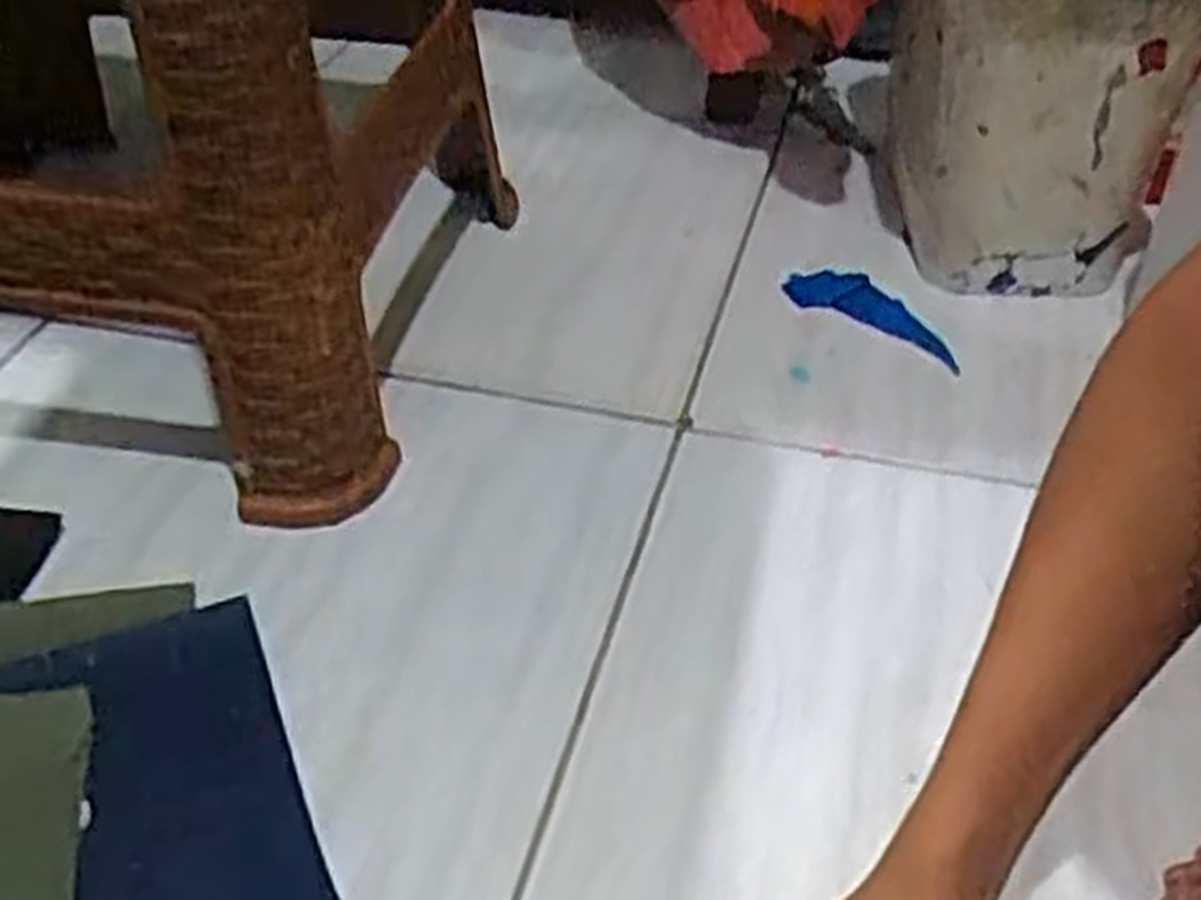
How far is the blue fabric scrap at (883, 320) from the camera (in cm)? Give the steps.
Endpoints: (780, 287), (959, 364)
True span ≈ 13.2 cm
Span in the image = sqrt((959 - 780)^2 + (364 - 287)^2) = 195 px
Focal length ≈ 1330 px
Distance from the camera = focal length * true span / span in the image = 1330 * 13.2 / 195 = 90.0 cm
